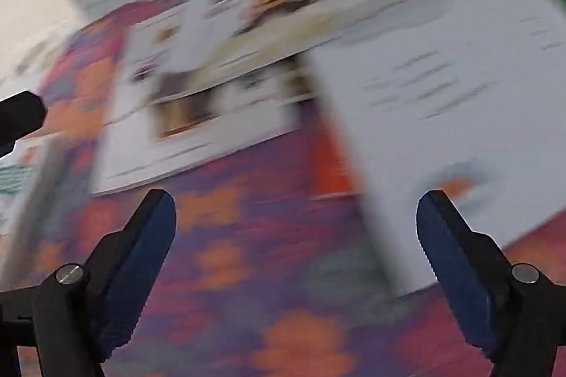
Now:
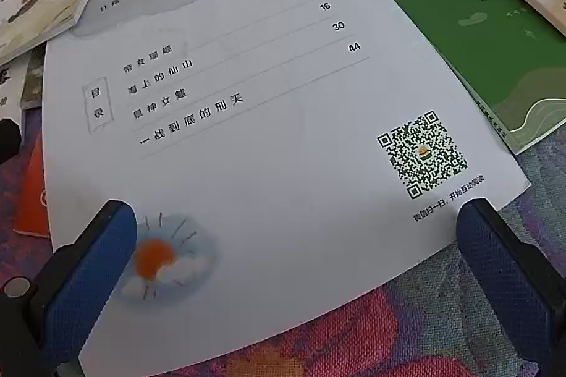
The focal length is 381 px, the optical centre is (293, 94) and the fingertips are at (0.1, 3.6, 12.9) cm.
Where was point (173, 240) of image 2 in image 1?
[468, 175]
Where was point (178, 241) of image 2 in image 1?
[472, 176]
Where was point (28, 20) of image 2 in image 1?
[271, 33]
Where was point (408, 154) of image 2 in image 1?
out of view
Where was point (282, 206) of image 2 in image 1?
[533, 146]
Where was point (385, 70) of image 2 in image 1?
out of view
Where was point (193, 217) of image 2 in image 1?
[482, 158]
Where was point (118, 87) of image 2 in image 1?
[396, 81]
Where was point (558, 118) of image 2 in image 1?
out of view
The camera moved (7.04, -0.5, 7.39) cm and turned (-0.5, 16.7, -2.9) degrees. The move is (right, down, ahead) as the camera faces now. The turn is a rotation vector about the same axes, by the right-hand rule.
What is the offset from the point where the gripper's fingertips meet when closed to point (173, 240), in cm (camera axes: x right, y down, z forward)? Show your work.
Match in image 1: (468, 175)
Lens distortion: too large to triangulate
Depth: about 11.1 cm
Right of the camera: about -3.8 cm
Down from the camera: about 4.6 cm
From the fingertips = (right, down, depth) - fingertips = (-3.8, 4.6, 11.1) - (0.1, 3.6, 12.9) = (-3.9, 1.0, -1.8) cm
Between the fingers? maybe
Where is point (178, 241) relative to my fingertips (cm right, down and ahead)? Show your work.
Match in image 1: (472, 176)
Lens distortion: too large to triangulate
Depth: about 11.0 cm
Right of the camera: about -3.6 cm
Down from the camera: about 4.6 cm
From the fingertips = (right, down, depth) - fingertips = (-3.6, 4.6, 11.0) - (0.1, 3.6, 12.9) = (-3.7, 1.0, -1.9) cm
Between the fingers? maybe
